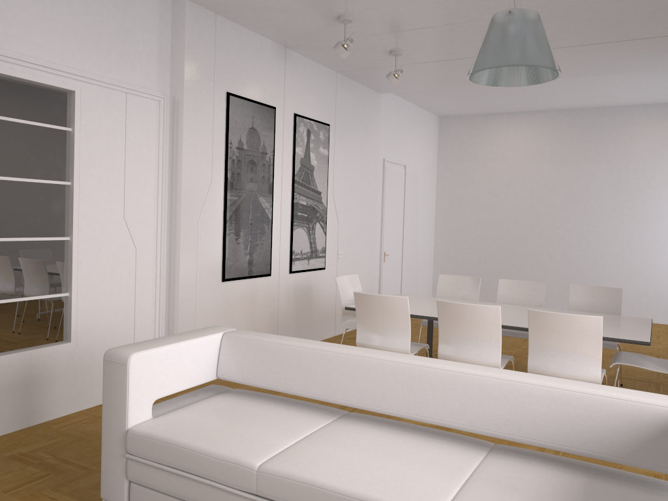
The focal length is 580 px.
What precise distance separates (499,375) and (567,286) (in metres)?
8.09

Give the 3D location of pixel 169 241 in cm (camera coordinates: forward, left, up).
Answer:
(502, 142, -3)

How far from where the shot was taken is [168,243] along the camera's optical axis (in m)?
5.03

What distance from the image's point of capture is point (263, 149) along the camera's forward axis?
19.4ft

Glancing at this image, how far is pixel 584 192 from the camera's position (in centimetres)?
974

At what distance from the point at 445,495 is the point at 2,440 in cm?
308

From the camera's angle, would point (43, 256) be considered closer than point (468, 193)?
Yes

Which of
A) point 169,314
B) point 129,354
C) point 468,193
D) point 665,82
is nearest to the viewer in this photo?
point 129,354

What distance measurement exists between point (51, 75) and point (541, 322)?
3.80 m

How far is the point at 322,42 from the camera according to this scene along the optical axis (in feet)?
19.7

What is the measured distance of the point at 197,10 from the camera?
16.5ft

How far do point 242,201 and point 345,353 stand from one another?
309 centimetres

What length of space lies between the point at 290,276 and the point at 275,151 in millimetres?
1394

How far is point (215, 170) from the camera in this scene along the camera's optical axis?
17.4 feet

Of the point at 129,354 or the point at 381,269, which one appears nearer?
the point at 129,354

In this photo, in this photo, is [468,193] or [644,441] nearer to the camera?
[644,441]

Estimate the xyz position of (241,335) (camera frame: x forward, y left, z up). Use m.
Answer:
(3.18, 0.51, -0.53)

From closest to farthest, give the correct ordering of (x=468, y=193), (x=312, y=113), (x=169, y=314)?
(x=169, y=314) → (x=312, y=113) → (x=468, y=193)

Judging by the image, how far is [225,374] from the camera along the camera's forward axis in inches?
125

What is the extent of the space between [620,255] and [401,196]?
3.71m

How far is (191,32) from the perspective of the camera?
496 cm

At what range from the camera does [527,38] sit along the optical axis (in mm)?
2749

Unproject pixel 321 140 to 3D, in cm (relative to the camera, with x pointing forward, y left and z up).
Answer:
(689, 15, 116)
